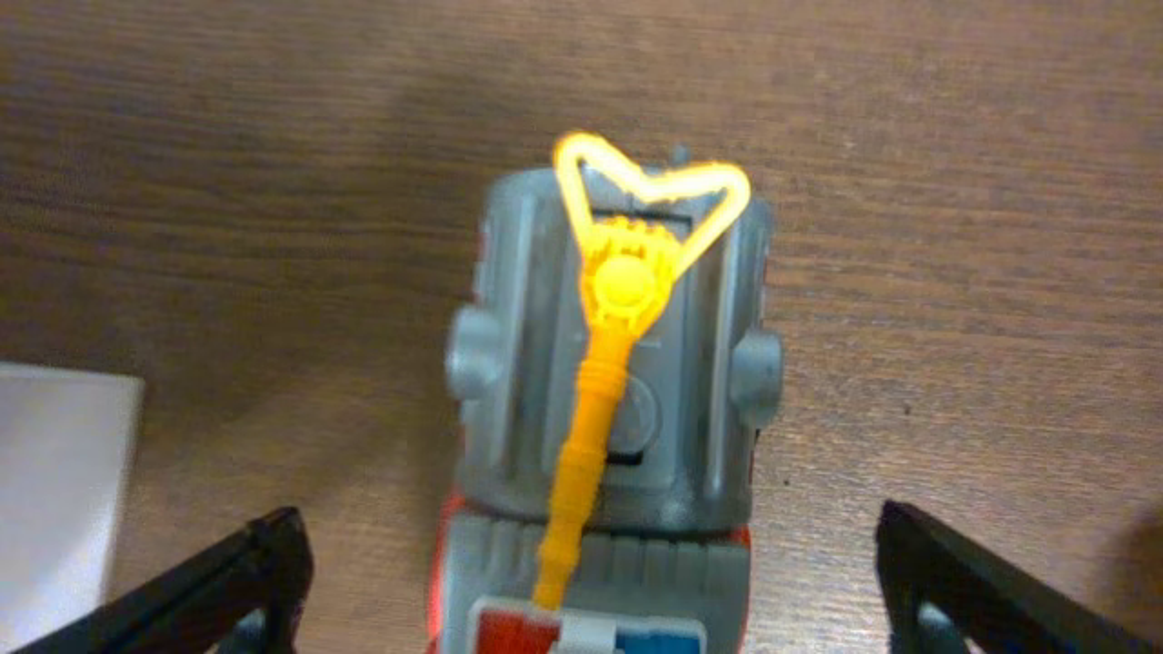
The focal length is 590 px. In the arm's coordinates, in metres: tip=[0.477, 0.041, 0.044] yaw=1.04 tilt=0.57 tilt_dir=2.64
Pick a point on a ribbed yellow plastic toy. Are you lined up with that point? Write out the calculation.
Ribbed yellow plastic toy: pixel (636, 257)
Going straight down, the gripper lands at: (575, 541)
Gap right in the picture ≈ 0.008 m
Gap up in the picture ≈ 0.041 m
Picture right, in the arm's axes = (cos(yaw), sin(yaw)) = (cos(1.04), sin(1.04)) = (0.506, 0.862)
Picture up, in the arm's axes = (-sin(yaw), cos(yaw)) = (-0.862, 0.506)
Move = gap right · picture right + gap up · picture up = 0.008 · (0.506, 0.862) + 0.041 · (-0.862, 0.506) = (-0.031, 0.028) m
Goal = tip + move = (0.477, 0.041) + (-0.031, 0.028) = (0.446, 0.069) m
Length of the move = √((-0.031)² + 0.028²) = 0.042 m
Lined up (within 0.02 m)? 0.042 ≥ 0.02, so no
